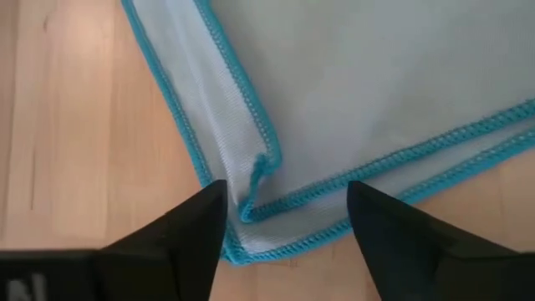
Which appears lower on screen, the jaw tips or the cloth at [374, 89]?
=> the jaw tips
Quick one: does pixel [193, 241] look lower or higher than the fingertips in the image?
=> lower
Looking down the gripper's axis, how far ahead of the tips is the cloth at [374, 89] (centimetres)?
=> roughly 1.7 cm
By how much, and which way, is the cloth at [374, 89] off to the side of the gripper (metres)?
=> right 0.034 m
